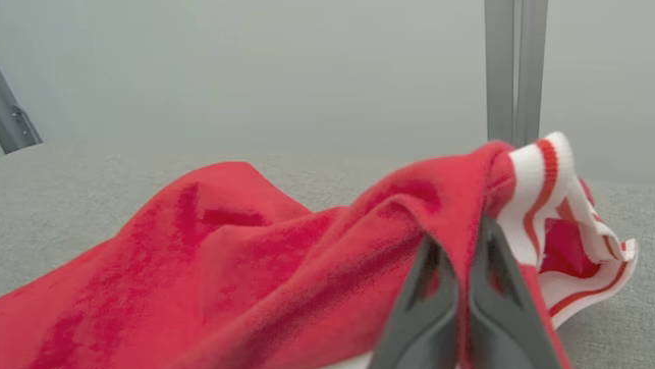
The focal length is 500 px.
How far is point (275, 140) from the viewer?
89.8cm

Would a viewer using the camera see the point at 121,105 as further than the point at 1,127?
No

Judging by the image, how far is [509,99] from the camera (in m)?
0.660

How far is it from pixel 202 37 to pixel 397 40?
1.072 feet

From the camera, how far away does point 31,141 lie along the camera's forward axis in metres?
1.197

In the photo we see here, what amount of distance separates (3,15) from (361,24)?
2.298ft

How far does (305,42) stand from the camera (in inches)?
29.99

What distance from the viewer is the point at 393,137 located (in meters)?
0.779

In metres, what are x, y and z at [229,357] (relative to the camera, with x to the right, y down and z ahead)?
(-0.028, 0.051, 0.155)

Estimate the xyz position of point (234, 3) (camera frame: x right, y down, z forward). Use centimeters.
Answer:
(-13.1, -26.3, 78.0)

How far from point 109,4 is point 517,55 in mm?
657

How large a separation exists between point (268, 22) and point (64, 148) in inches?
12.85

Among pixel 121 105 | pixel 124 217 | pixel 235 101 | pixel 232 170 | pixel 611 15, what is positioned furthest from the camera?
pixel 121 105

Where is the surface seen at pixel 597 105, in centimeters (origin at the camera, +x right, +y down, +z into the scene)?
(35.0, -10.5, 60.3)

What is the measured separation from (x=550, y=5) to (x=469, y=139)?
22.0cm

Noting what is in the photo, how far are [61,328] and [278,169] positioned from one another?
8.50 inches

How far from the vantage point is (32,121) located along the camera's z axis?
1.176 m

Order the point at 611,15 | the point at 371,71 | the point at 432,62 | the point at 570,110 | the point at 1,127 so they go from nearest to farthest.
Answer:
the point at 611,15
the point at 570,110
the point at 432,62
the point at 371,71
the point at 1,127

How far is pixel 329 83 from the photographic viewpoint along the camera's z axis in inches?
30.72

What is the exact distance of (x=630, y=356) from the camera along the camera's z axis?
230 millimetres

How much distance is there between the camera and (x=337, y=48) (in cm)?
74.1

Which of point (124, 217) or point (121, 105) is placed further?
point (121, 105)

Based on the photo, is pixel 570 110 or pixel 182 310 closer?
pixel 182 310
